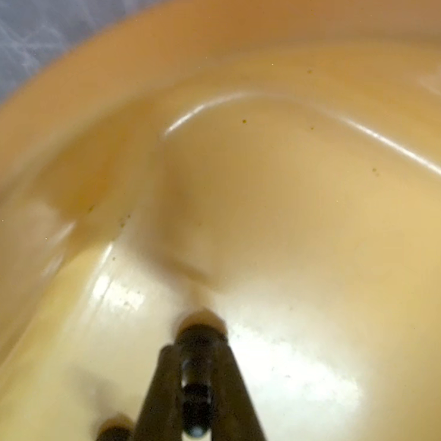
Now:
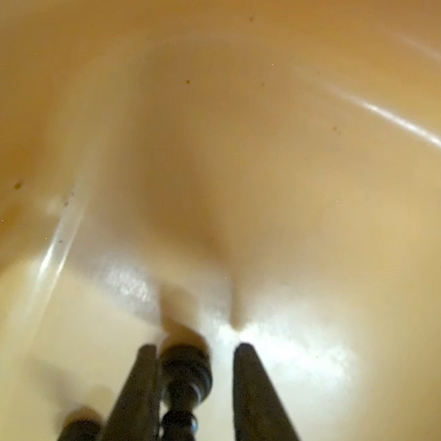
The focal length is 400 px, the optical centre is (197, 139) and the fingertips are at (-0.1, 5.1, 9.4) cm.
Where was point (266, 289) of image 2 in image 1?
[300, 311]
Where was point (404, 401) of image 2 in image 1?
[421, 423]
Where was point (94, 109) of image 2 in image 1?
[156, 140]
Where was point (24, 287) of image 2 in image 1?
[77, 299]
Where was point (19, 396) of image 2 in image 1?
[59, 402]
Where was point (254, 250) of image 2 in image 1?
[291, 274]
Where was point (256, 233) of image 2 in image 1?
[295, 259]
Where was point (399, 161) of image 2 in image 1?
[430, 202]
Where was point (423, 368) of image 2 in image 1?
out of view
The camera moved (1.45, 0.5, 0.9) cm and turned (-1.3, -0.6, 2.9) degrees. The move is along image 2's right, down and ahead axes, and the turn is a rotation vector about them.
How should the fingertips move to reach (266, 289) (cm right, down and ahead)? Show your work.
In image 1: (300, 311)
Lens distortion: small
Without the rotation = (300, 311) rotated by (1.3, 0.6, -2.9) degrees = (312, 295)
Parallax in x = 312 - 266 = 46 px
Pixels from centre = 312 - 197 = 115 px
Depth = (focal length × move right - pixels from centre × move ahead) / parallax = (400 × 1.45 - 115 × 0.9) / 46 = (580 - 103.5) / 46 = 476.5 / 46 = 10.4 cm
Right of the camera ≈ 1.8 cm
Down from the camera ≈ 3.6 cm
Offset = (right, down, depth) - fingertips = (1.8, 3.6, 10.4) - (-0.1, 5.1, 9.4) = (1.9, -1.5, 1.0) cm
Is that point where the fingertips would close? maybe
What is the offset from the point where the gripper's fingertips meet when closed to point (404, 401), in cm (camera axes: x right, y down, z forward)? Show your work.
In image 1: (421, 423)
Lens distortion: small
Without the rotation = (421, 423) rotated by (1.3, 0.6, -2.9) degrees = (437, 400)
Parallax in x = 437 - 404 = 33 px
Pixels from centre = 437 - 197 = 240 px
Depth = (focal length × move right - pixels from centre × move ahead) / parallax = (400 × 1.45 - 240 × 0.9) / 33 = (580 - 216) / 33 = 364 / 33 = 11.0 cm
Right of the camera ≈ 5.7 cm
Down from the camera ≈ 6.7 cm
Offset = (right, down, depth) - fingertips = (5.7, 6.7, 11.0) - (-0.1, 5.1, 9.4) = (5.8, 1.6, 1.6) cm
Is that point where the fingertips would close? no
